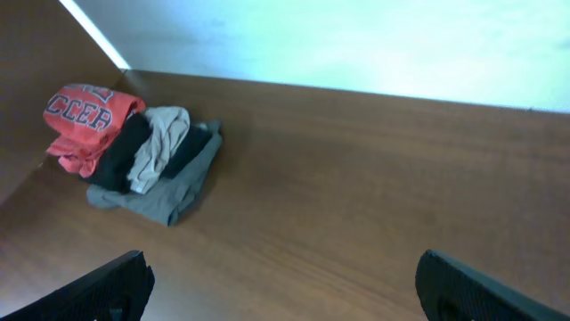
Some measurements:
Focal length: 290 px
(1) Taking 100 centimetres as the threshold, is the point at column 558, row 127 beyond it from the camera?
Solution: no
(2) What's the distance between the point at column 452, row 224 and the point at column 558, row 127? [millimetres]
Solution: I'd say 264 millimetres.
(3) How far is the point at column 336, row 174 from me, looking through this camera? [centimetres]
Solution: About 56.5 centimetres.
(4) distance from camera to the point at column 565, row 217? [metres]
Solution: Its depth is about 0.419 metres.
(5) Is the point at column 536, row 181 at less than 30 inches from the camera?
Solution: yes
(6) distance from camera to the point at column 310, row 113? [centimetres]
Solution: Looks like 67.8 centimetres.
